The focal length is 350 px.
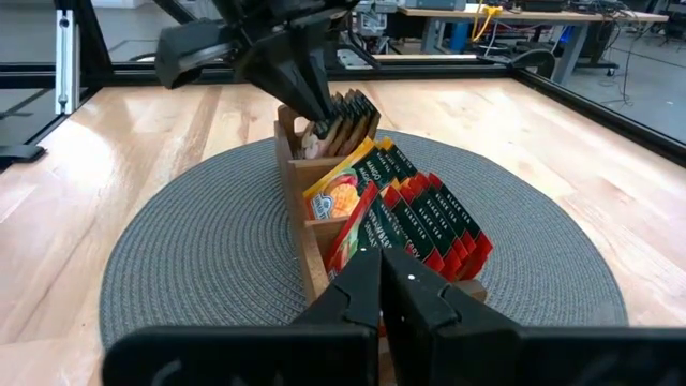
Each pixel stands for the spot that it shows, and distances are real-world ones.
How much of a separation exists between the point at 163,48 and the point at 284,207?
0.146m

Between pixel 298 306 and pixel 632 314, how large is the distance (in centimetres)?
21.8

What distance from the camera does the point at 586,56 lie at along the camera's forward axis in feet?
10.143

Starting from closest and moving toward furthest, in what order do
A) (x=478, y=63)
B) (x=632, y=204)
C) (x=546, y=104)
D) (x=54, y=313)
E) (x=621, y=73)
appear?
(x=54, y=313) → (x=632, y=204) → (x=546, y=104) → (x=478, y=63) → (x=621, y=73)

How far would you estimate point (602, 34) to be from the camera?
2925mm

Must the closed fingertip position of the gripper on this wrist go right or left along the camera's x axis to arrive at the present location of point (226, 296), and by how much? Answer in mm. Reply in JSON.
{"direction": "left", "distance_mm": 85}

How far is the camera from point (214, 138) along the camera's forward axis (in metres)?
0.408

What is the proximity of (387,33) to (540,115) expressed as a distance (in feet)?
5.499

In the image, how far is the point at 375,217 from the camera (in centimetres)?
19.0

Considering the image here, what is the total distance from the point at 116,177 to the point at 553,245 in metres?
0.395

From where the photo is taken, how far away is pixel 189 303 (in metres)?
0.214

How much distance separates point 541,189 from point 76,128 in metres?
0.530

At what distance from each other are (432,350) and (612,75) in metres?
3.946

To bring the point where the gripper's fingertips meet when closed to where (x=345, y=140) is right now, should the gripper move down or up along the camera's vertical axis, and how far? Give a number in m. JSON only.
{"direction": "up", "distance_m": 0.065}

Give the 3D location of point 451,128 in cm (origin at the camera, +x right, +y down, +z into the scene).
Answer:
(14.1, -9.1, 46.2)

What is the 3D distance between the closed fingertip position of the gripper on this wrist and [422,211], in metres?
0.084

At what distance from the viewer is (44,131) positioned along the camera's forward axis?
0.407m

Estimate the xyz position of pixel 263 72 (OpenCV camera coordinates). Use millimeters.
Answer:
(-65, -98, 276)

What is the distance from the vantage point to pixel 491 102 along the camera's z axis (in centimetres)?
55.0

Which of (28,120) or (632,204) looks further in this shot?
(28,120)

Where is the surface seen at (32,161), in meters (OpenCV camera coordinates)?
(-0.317, -0.036, 0.351)

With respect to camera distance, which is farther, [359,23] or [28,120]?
[359,23]

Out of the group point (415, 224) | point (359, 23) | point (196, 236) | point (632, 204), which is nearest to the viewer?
point (415, 224)

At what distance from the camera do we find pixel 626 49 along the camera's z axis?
3.617 meters

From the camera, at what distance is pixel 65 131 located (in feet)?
1.344

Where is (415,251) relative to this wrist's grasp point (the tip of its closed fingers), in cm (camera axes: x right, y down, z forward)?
(2.3, 0.8, 5.7)
